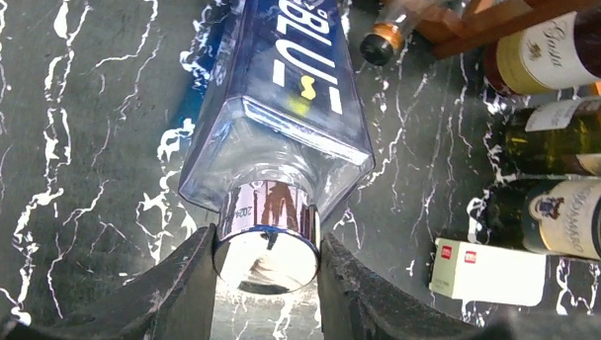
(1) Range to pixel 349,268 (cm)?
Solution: That's 10.2 centimetres.
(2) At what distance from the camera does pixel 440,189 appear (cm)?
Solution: The depth is 45.0 centimetres.
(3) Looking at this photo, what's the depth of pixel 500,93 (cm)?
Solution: The depth is 47.0 centimetres.
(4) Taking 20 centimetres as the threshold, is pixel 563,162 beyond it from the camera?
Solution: yes
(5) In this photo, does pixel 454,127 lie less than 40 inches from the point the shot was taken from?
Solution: yes
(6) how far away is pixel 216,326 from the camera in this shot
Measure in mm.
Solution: 370 millimetres from the camera.
